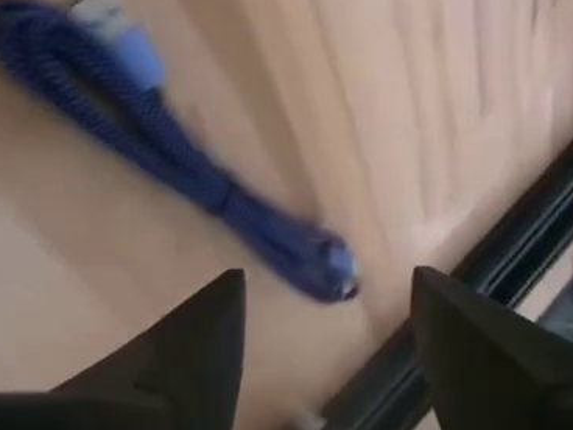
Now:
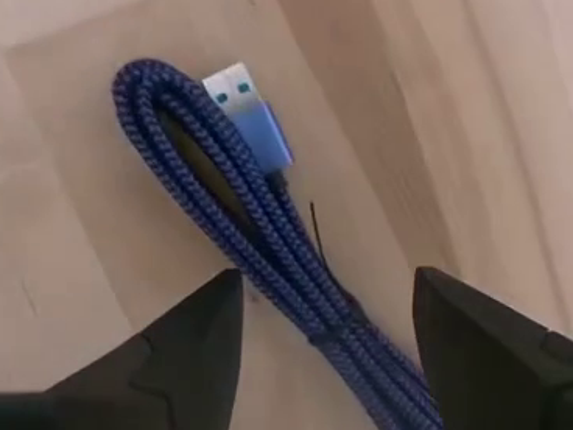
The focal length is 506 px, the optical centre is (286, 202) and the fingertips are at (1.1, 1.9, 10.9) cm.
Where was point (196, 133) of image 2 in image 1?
[99, 76]
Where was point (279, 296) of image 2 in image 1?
[178, 188]
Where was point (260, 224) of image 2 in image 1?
[155, 135]
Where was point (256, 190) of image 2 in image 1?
[149, 113]
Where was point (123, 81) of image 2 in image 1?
[12, 23]
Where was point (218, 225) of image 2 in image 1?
[119, 142]
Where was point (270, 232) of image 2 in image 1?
[164, 140]
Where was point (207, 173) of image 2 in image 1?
[109, 102]
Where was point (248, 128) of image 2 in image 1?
[125, 53]
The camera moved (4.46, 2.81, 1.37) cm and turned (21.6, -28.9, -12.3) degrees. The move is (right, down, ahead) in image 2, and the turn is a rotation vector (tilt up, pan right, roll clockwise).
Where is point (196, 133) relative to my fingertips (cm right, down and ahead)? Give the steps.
Match in image 1: (99, 76)
Lens distortion: small
Without the rotation = (99, 76) rotated by (-21.6, 28.9, 12.3) degrees = (374, 266)
Parallax in x = 374 - 196 = 178 px
Pixels from centre = 374 - 286 = 88 px
Depth = (focal length * move right - pixels from centre * move ahead) / parallax = (506 * 4.46 - 88 * 1.37) / 178 = (2256.76 - 120.56) / 178 = 2136.2 / 178 = 12.0 cm
Right of the camera = (x - centre x) * depth / focal length = (196 - 286) * 12.0 / 506 = -2.1 cm
Down from the camera = (y - centre y) * depth / focal length = (133 - 202) * 12.0 / 506 = -1.6 cm
From the fingertips = (right, down, depth) - fingertips = (-2.1, -1.6, 12.0) - (1.1, 1.9, 10.9) = (-3.2, -3.5, 1.1) cm
Between the fingers? no
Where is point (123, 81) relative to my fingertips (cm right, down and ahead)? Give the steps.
Match in image 1: (12, 23)
Lens distortion: small
Without the rotation = (12, 23) rotated by (-21.6, 28.9, 12.3) degrees = (315, 211)
Parallax in x = 315 - 123 = 192 px
Pixels from centre = 315 - 286 = 29 px
Depth = (focal length * move right - pixels from centre * move ahead) / parallax = (506 * 4.46 - 29 * 1.37) / 192 = (2256.76 - 39.73) / 192 = 2217.03 / 192 = 11.5 cm
Right of the camera = (x - centre x) * depth / focal length = (123 - 286) * 11.5 / 506 = -3.7 cm
Down from the camera = (y - centre y) * depth / focal length = (81 - 202) * 11.5 / 506 = -2.8 cm
From the fingertips = (right, down, depth) - fingertips = (-3.7, -2.8, 11.5) - (1.1, 1.9, 10.9) = (-4.8, -4.7, 0.6) cm
Between the fingers? no
